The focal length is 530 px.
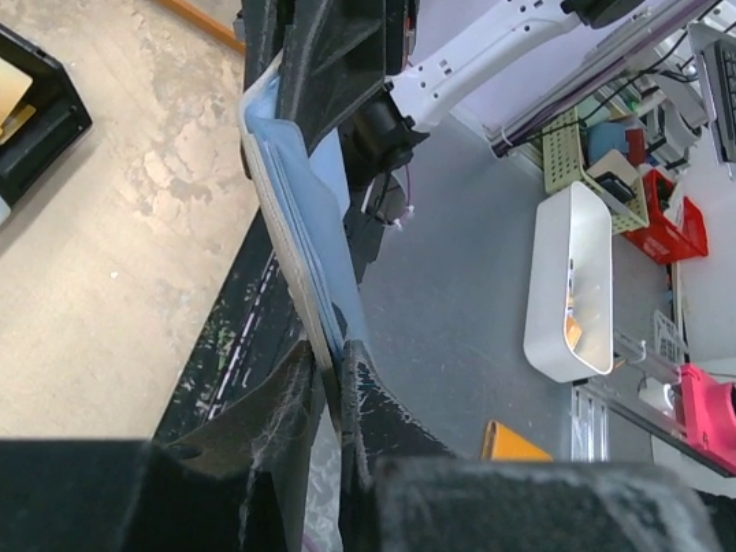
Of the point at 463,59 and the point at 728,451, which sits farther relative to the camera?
the point at 728,451

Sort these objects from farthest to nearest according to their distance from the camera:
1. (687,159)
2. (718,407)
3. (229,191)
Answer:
(687,159) > (718,407) > (229,191)

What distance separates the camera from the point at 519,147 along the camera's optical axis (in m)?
0.999

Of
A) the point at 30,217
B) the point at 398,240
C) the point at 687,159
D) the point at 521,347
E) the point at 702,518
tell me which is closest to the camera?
the point at 702,518

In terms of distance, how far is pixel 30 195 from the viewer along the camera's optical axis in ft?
1.572

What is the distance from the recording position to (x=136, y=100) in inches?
22.68

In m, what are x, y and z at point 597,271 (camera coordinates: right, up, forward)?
(0.372, 0.007, 0.867)

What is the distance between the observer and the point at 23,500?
3.1 centimetres

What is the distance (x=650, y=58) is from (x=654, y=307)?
239.0 centimetres

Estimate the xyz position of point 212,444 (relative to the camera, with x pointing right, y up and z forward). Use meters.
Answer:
(-0.023, -0.025, 0.079)

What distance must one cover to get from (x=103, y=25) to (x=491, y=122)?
0.632 metres

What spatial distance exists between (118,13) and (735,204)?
10.942 ft

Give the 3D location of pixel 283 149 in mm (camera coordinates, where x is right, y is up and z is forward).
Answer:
(-23, 35, 146)

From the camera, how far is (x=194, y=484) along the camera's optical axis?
42 mm

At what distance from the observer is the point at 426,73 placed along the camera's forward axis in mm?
562

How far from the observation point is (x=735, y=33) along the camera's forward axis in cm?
77.0

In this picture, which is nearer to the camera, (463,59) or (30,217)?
(30,217)

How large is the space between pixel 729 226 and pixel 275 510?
138.20 inches

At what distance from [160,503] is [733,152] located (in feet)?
2.495

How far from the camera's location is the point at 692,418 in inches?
36.33

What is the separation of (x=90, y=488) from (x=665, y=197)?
10.998 ft

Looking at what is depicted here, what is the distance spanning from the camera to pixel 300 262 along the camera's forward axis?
13.8cm
